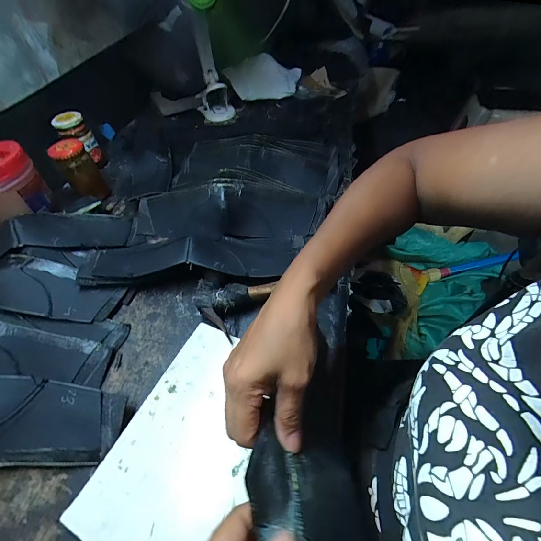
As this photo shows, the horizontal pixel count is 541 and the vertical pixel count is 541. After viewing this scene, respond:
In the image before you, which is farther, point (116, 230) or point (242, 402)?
point (116, 230)

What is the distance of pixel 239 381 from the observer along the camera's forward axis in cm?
20.2

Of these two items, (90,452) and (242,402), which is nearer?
(242,402)

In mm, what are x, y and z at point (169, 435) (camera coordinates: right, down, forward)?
(-104, 171, 297)

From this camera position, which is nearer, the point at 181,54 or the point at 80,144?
the point at 80,144

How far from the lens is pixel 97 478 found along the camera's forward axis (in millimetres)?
277

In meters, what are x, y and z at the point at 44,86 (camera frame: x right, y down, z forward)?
(-0.477, -0.389, 0.606)

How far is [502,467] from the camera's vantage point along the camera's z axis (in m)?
0.160

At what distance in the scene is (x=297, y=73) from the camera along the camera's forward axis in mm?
807

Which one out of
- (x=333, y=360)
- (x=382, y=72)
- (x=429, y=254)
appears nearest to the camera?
(x=333, y=360)

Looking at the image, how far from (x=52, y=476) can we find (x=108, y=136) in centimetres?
74.5

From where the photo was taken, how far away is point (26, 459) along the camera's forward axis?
291mm

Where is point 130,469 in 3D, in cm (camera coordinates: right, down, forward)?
(-13.7, 19.5, 28.1)

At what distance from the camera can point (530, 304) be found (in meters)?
0.181

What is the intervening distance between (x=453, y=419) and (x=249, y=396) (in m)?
0.131

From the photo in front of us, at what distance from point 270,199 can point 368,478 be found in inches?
15.41

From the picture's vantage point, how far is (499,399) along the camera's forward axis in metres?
0.169

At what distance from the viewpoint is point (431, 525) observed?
0.176 metres

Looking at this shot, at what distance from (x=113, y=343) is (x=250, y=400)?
0.267 metres

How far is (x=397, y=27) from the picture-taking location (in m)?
1.005

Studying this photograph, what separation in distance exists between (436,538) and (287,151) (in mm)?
585

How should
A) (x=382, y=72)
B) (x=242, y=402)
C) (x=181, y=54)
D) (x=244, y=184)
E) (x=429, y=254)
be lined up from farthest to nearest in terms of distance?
(x=382, y=72) → (x=429, y=254) → (x=181, y=54) → (x=244, y=184) → (x=242, y=402)

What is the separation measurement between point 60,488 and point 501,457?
1.268ft
